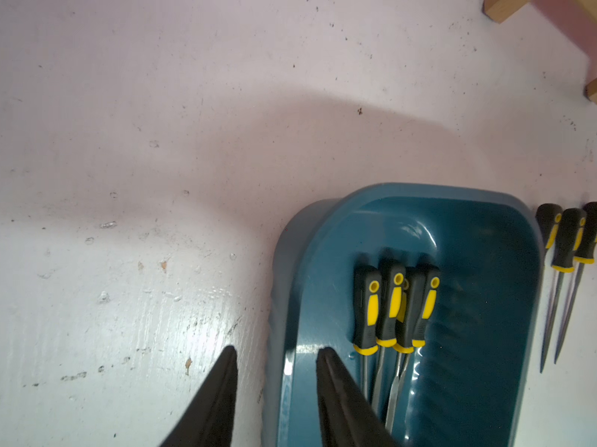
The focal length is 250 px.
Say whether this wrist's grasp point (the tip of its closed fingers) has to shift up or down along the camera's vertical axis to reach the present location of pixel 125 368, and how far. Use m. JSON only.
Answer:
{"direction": "down", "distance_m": 0.031}

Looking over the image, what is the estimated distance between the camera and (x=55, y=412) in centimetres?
12.8

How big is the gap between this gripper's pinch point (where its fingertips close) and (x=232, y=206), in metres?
0.087

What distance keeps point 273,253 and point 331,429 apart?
0.100 metres

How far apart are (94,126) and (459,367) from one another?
0.938 ft

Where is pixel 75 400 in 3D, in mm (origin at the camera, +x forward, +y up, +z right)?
(131, -94, -126)

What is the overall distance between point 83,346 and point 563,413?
0.511 meters

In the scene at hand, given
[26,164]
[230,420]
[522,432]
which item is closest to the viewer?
[230,420]

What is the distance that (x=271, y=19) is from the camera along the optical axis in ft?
0.475

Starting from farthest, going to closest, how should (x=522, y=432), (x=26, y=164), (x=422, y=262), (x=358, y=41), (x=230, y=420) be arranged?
1. (x=522, y=432)
2. (x=422, y=262)
3. (x=358, y=41)
4. (x=26, y=164)
5. (x=230, y=420)

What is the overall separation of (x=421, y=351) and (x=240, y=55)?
0.251m

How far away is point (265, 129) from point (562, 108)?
0.955 feet

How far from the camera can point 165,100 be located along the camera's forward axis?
0.423 ft

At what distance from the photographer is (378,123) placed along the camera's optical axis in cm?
18.2

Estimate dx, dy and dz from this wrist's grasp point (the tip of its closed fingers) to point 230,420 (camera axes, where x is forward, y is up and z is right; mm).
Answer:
(-15, -11, -14)

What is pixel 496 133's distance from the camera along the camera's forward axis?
0.228 meters

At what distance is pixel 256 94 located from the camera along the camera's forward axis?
0.147m

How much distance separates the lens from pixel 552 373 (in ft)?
1.040

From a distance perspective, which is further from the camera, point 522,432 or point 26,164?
point 522,432

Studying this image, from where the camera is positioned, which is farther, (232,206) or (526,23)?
(526,23)

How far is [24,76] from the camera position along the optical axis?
0.105 meters

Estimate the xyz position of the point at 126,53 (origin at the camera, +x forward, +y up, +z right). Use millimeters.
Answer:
(119, 82, -88)

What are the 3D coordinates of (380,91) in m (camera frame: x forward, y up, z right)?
(0.179, 0.086, 0.056)

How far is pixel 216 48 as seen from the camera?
0.444 ft

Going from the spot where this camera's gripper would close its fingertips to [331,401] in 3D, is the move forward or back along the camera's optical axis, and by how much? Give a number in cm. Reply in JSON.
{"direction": "back", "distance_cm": 2.0}

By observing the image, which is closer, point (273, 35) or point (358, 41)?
point (273, 35)

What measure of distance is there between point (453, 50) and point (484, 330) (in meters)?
0.195
